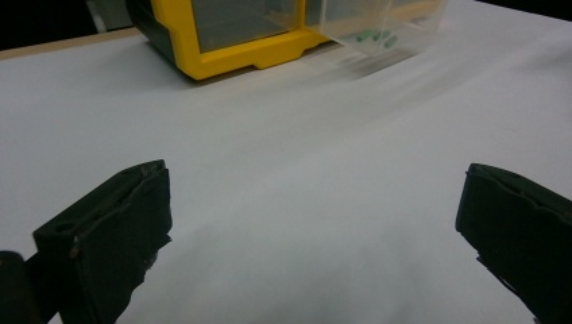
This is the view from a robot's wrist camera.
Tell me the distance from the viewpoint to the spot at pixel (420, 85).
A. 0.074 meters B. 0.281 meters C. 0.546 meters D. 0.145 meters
B.
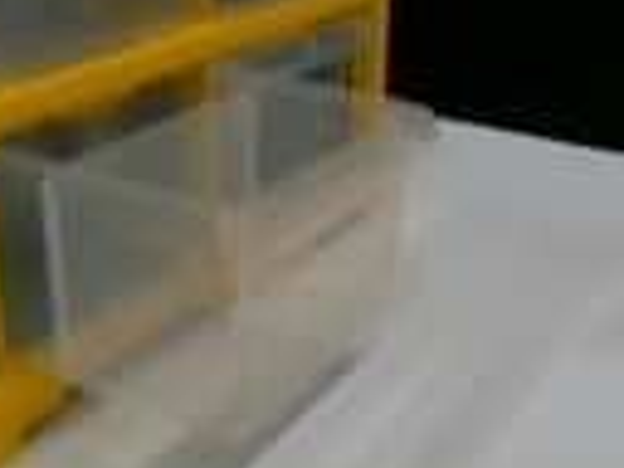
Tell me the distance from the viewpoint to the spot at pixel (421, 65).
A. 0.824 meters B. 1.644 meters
A.
